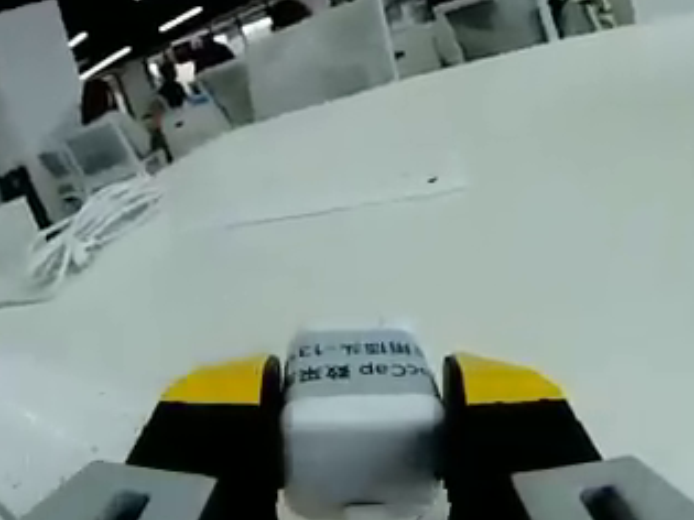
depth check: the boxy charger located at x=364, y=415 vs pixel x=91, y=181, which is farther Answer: pixel x=91, y=181
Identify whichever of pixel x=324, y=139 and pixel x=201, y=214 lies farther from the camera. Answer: pixel x=324, y=139
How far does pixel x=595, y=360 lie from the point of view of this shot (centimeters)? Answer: 16.0
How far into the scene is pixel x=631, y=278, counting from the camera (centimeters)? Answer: 18.6
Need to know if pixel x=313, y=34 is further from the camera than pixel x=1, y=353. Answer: yes
